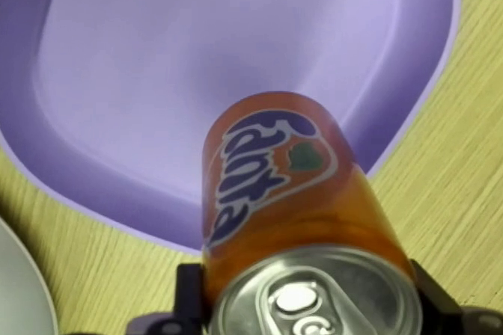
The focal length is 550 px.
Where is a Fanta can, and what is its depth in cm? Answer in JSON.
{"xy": [309, 272], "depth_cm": 13.3}
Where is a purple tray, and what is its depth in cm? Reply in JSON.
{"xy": [126, 51], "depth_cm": 25.6}
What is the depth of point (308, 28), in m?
0.254
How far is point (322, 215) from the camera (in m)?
0.137
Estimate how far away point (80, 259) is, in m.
0.318
